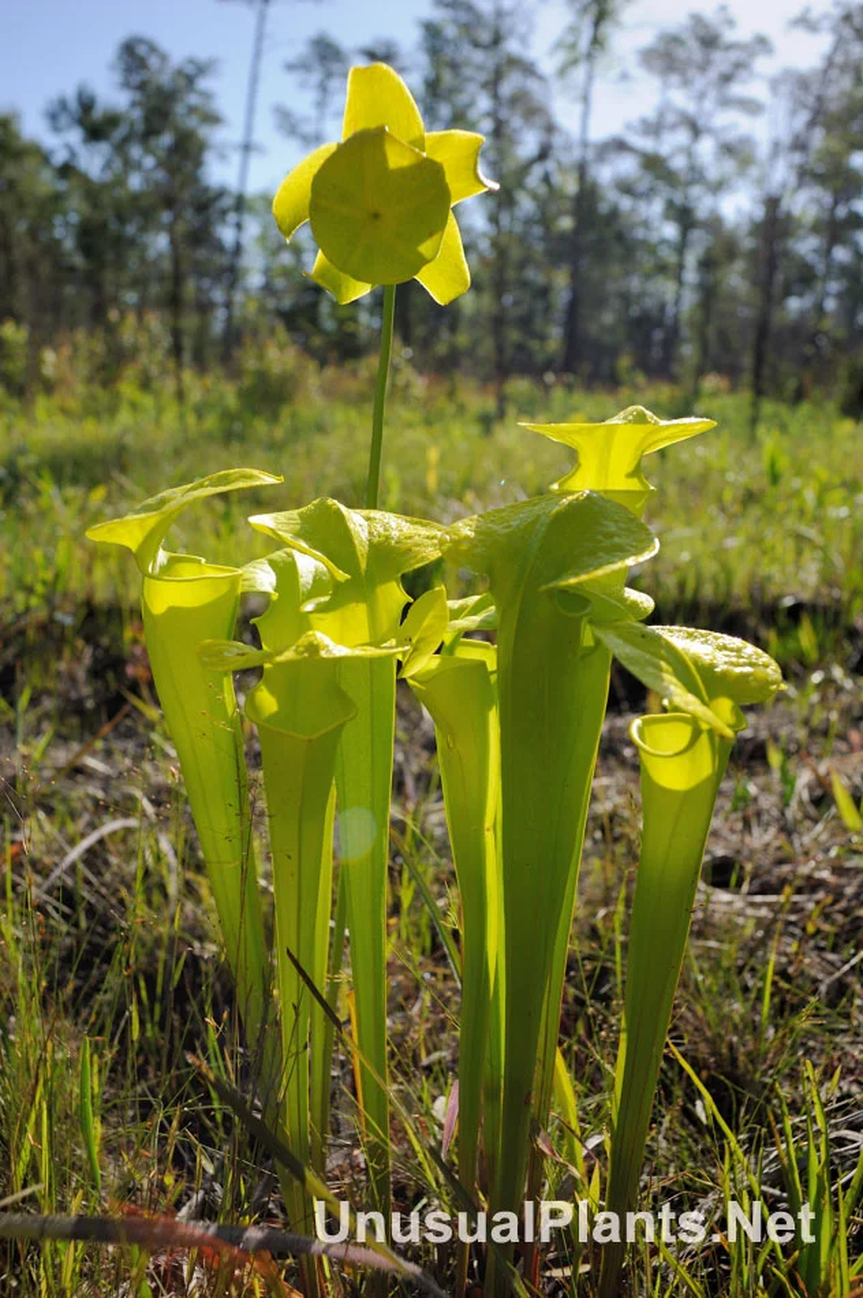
**Question:** What's the length of the vector from pixel (523, 634) to the yellow nodding flower at (385, 194) (cm)? Round it.
**Answer:** 30 cm

**Question:** In three-dimensional space, how far apart are pixel (223, 601) and the pitcher plant trumpet tube at (540, 754) (cm)? Round it.
**Answer:** 25 cm

**Question:** What distance separates the pitcher plant trumpet tube at (540, 754) from the camera (cm)? Round it.
**Answer:** 68 cm

**Question:** the depth at the yellow nodding flower at (385, 194) (cm)? Round it.
**Answer:** 68 cm

